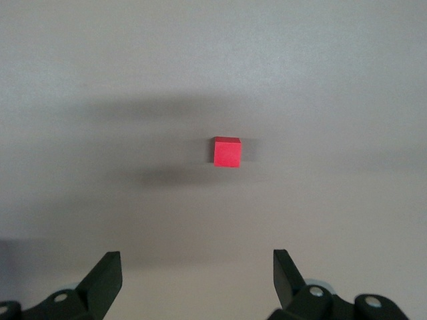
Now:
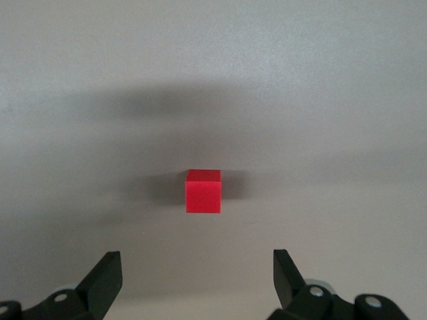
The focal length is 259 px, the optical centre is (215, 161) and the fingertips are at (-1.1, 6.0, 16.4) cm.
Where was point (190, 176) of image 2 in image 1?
[217, 139]
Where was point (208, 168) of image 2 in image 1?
[230, 136]
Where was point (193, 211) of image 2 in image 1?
[219, 164]
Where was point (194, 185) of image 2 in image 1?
[221, 144]
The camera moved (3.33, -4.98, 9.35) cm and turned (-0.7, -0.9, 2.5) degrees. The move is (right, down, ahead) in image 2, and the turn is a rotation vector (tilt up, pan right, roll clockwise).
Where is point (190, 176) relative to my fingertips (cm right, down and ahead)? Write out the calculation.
In image 1: (217, 139)
Lens distortion: small
With the camera's turn undone = (217, 139) rotated by (0.7, 0.9, -2.5) degrees = (220, 136)
Disparity in y = 136 - 176 = -40 px
Pixels from centre = 136 - 161 = -25 px
Depth = (focal length * move down - pixels from centre * move ahead) / disparity = (259 * (-4.98) - (-25) * 9.35) / (-40) = (-1289.82 - (-233.75)) / (-40) = -1056.07 / (-40) = 26.4 cm
Right of the camera = (x - centre x) * depth / focal length = (190 - 215) * 26.4 / 259 = -2.5 cm
Down from the camera = (y - centre y) * depth / focal length = (176 - 161) * 26.4 / 259 = 1.5 cm
From the fingertips = (right, down, depth) - fingertips = (-2.5, 1.5, 26.4) - (-1.1, 6.0, 16.4) = (-1.4, -4.5, 10.0) cm
Between the fingers? no
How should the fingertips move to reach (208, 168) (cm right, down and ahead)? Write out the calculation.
In image 1: (230, 136)
Lens distortion: small
With the camera's turn undone = (230, 136) rotated by (0.7, 0.9, -2.5) degrees = (233, 132)
Disparity in y = 132 - 168 = -36 px
Pixels from centre = 132 - 161 = -29 px
Depth = (focal length * move down - pixels from centre * move ahead) / disparity = (259 * (-4.98) - (-29) * 9.35) / (-36) = (-1289.82 - (-271.15)) / (-36) = -1018.67 / (-36) = 28.3 cm
Right of the camera = (x - centre x) * depth / focal length = (208 - 215) * 28.3 / 259 = -0.8 cm
Down from the camera = (y - centre y) * depth / focal length = (168 - 161) * 28.3 / 259 = 0.8 cm
From the fingertips = (right, down, depth) - fingertips = (-0.8, 0.8, 28.3) - (-1.1, 6.0, 16.4) = (0.3, -5.2, 11.9) cm
Between the fingers? no
